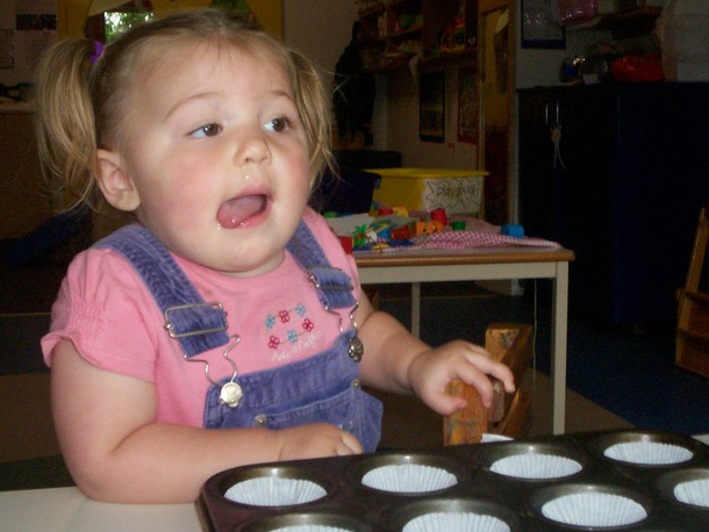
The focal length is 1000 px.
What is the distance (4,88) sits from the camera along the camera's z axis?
26.5 feet

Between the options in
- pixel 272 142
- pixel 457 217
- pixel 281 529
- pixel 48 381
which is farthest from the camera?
pixel 48 381

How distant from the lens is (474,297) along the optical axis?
200 inches

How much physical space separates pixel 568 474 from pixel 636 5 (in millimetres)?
4038

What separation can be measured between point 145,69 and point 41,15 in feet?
25.8

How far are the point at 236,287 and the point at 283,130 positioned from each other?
0.16 meters

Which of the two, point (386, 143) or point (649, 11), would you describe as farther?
point (386, 143)

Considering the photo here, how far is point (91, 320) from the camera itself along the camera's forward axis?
791 millimetres

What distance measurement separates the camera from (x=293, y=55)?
1.05 meters

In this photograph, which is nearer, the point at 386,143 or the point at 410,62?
the point at 410,62

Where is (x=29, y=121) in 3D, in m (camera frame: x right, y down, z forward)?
(-2.44, -1.09, 7.74)

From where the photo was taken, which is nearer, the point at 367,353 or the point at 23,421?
the point at 367,353

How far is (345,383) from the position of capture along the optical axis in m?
0.98

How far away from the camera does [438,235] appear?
7.72 feet

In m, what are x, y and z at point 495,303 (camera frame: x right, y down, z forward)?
(0.70, 0.19, 4.91)

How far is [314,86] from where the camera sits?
1103 mm

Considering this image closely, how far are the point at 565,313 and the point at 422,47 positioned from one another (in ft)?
15.6

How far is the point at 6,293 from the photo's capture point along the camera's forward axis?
5.17 m

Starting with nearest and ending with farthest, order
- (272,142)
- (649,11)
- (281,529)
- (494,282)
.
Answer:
(281,529)
(272,142)
(649,11)
(494,282)

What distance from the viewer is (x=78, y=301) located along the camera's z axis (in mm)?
831

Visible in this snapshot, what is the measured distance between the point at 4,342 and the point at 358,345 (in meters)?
3.30

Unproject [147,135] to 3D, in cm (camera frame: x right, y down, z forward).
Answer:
(-18, -11, 87)

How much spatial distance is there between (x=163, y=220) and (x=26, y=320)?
3.81 meters
